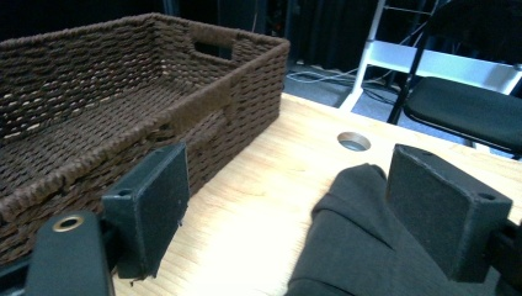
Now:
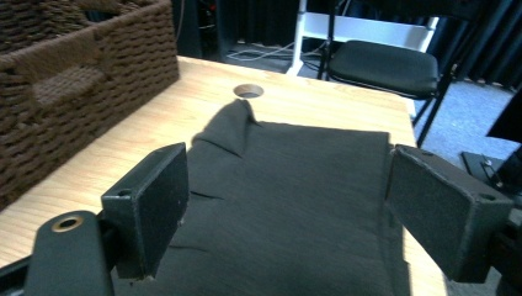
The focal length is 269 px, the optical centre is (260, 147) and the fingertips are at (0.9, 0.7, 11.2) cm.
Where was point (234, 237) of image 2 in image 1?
out of view
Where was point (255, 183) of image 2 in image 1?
[416, 288]
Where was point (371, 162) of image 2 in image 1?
out of view
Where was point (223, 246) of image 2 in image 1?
out of view
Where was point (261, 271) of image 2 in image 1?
out of view
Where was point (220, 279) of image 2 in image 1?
out of view
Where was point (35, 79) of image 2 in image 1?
[180, 132]
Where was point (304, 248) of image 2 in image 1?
out of view
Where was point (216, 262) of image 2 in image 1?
out of view
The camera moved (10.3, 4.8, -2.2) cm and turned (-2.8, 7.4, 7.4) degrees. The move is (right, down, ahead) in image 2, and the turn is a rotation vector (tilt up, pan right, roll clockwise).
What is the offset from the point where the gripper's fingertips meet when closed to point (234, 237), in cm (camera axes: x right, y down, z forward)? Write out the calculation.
In image 1: out of view, so can't triangulate
Depth by eye ~ 18.9 cm
Right of the camera = (x - centre x) * depth / focal length = (234 - 260) * 18.9 / 269 = -1.8 cm
Down from the camera = (y - centre y) * depth / focal length = (237 - 147) * 18.9 / 269 = 6.3 cm
Offset = (right, down, depth) - fingertips = (-1.8, 6.3, 18.9) - (0.9, 0.7, 11.2) = (-2.7, 5.6, 7.7) cm
Between the fingers? no
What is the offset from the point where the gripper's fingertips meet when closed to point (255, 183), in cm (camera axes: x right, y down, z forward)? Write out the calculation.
In image 1: (416, 288)
Lens distortion: small
Without the rotation = (416, 288) rotated by (2.8, -7.4, -7.4) degrees = (384, 246)
Shift in x = 384 - 255 = 129 px
Pixels from centre = 384 - 260 = 124 px
Depth = (focal length * move right - pixels from centre * move ahead) / shift = (269 * 10.3 - 124 * (-2.2)) / 129 = (2770.7 - (-272.8)) / 129 = 3043.5 / 129 = 23.6 cm
Right of the camera = (x - centre x) * depth / focal length = (255 - 260) * 23.6 / 269 = -0.4 cm
Down from the camera = (y - centre y) * depth / focal length = (183 - 147) * 23.6 / 269 = 3.2 cm
Offset = (right, down, depth) - fingertips = (-0.4, 3.2, 23.6) - (0.9, 0.7, 11.2) = (-1.3, 2.5, 12.4) cm
Between the fingers? no
